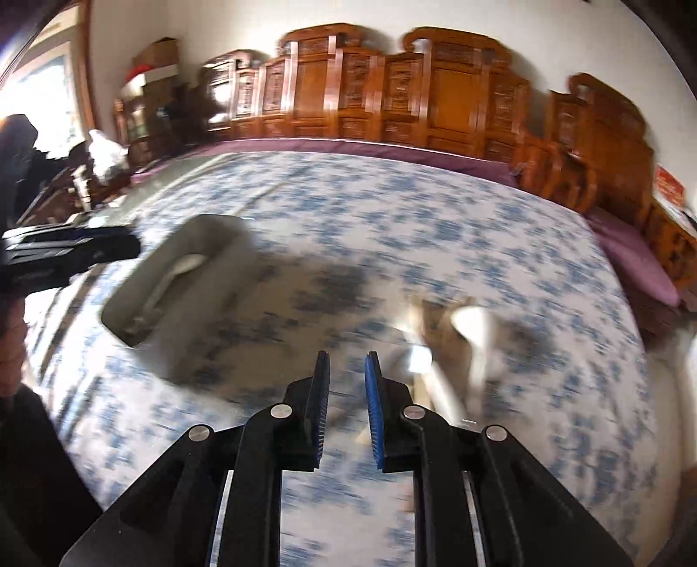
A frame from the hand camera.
Which is farther from the spot the photo was taken from, the surface at (459, 291) or the surface at (149, 427)?

surface at (459, 291)

Which of the surface at (151, 148) and the surface at (383, 182) is at the front, depth-wise?

surface at (383, 182)

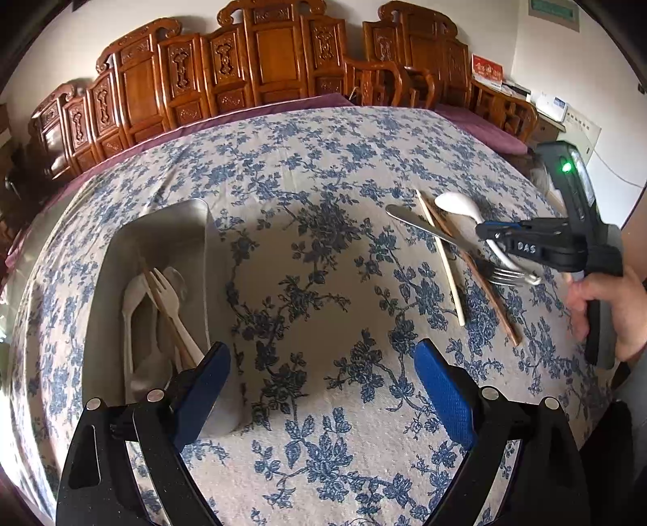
Which is farther from the spot the photo was taken from, the surface at (299, 288) or the surface at (327, 217)?

surface at (327, 217)

Which of the surface at (194, 99) and the surface at (136, 162) is at the front, depth-wise?

surface at (136, 162)

